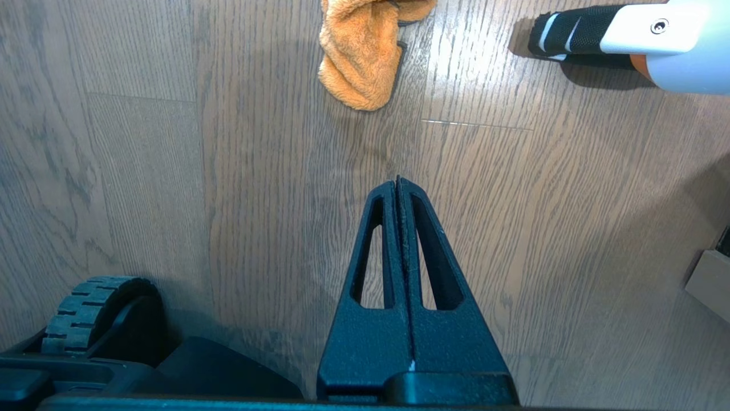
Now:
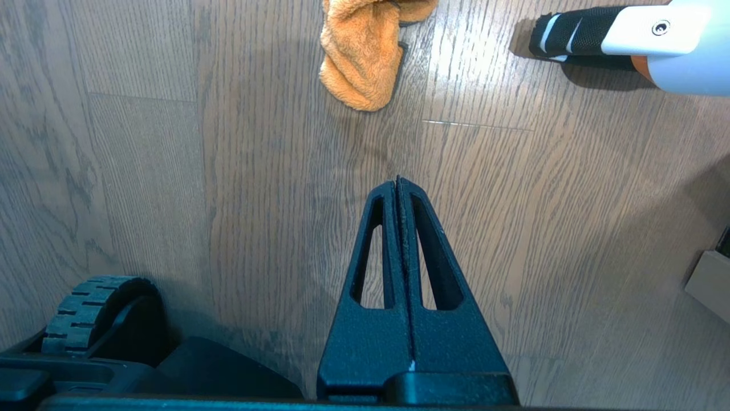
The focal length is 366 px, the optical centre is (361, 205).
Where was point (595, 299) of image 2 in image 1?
[595, 299]
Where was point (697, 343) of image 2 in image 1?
[698, 342]
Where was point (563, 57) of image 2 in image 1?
[562, 56]
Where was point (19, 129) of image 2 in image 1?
[19, 129]
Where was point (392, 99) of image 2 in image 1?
[391, 99]
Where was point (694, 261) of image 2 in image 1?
[695, 260]
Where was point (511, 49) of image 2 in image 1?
[510, 48]
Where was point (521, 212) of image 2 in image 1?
[521, 212]
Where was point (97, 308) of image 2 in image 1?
[97, 308]
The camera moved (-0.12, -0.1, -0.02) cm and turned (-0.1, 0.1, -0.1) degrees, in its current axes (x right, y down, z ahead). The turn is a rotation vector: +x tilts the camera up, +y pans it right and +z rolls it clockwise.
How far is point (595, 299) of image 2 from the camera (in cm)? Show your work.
Same point in image 1: (595, 299)
Lens distortion: small
Corrected for the turn = (595, 299) rotated by (0.1, -0.1, 0.1) degrees = (594, 299)
Disparity in x = 594 - 595 = -1 px, too small to triangulate
Depth by eye ≈ 47.3 cm
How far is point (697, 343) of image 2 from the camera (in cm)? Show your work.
Same point in image 1: (698, 342)
Lens distortion: too large to triangulate
Depth by eye ≈ 49.1 cm
